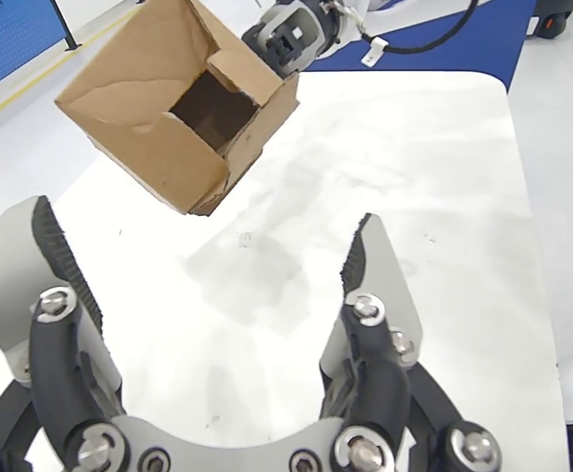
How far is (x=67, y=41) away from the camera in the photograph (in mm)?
3178

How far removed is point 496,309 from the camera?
32.9 centimetres

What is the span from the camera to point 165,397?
0.294m

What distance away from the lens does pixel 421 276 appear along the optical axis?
356mm

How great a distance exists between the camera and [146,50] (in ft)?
0.480

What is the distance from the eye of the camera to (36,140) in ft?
6.682

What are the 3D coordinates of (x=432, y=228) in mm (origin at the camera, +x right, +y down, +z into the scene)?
(150, -9, 394)

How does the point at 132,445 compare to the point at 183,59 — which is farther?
the point at 183,59

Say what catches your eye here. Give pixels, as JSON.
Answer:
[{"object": "carton", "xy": [180, 108]}]

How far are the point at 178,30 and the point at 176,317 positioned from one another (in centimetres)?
26.8

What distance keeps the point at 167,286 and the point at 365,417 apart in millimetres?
331

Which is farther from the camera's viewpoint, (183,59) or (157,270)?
(157,270)

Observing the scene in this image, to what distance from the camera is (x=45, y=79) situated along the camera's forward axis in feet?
9.111

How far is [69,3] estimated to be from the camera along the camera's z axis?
3100mm

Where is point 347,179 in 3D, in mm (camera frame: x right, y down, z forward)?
(75, -71, 456)

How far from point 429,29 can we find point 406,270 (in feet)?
2.602

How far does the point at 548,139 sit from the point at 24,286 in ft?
6.173

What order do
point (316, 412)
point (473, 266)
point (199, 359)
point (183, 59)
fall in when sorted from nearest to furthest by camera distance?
point (183, 59) < point (316, 412) < point (199, 359) < point (473, 266)
